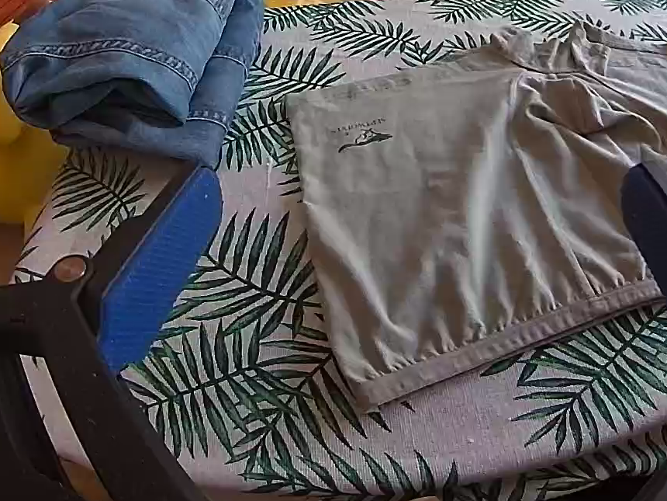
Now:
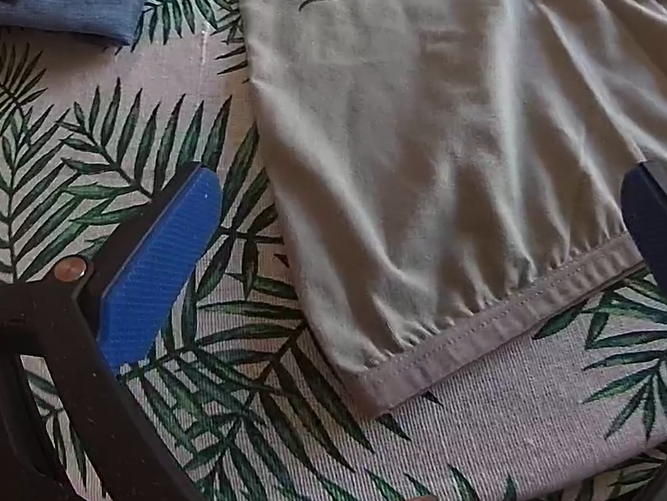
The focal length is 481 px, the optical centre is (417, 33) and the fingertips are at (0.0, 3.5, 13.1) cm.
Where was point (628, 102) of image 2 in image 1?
[574, 222]
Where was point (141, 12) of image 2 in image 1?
[220, 145]
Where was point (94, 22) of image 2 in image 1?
[186, 152]
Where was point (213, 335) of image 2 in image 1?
[269, 360]
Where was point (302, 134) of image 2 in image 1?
[337, 240]
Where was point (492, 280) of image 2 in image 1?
[454, 335]
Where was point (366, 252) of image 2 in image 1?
[373, 313]
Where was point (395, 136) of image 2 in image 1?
[400, 242]
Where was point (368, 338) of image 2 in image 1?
[369, 363]
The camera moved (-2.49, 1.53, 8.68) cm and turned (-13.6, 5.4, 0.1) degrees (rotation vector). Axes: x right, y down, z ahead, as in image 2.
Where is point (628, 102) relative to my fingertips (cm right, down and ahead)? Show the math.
In image 1: (574, 222)
Lens distortion: noticeable, but triangulation still works here
Without the rotation = (574, 222) rotated by (13.6, -5.4, -0.1) degrees = (518, 96)
Shift in x = 518 − 628 = -110 px
Pixels from centre = 518 − 417 = 101 px
Depth = (focal length × move right − pixels from centre × move ahead) / shift = (481 × (-2.49) − 101 × 8.68) / (-110) = (-1197.69 − 876.68) / (-110) = -2074.37 / (-110) = 18.9 cm
Right of the camera ≈ 9.0 cm
Down from the camera ≈ 2.9 cm
Offset = (right, down, depth) − fingertips = (9.0, 2.9, 18.9) − (0.0, 3.5, 13.1) = (9.0, -0.6, 5.8) cm
Is that point where the fingertips would close? no
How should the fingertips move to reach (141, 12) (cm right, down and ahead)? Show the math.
In image 1: (220, 145)
Lens distortion: too large to triangulate
Depth by eye ≈ 20.7 cm
Right of the camera ≈ -13.5 cm
Down from the camera ≈ -1.0 cm
Offset = (right, down, depth) − fingertips = (-13.5, -1.0, 20.7) − (0.0, 3.5, 13.1) = (-13.5, -4.5, 7.6) cm
Is that point where the fingertips would close? no
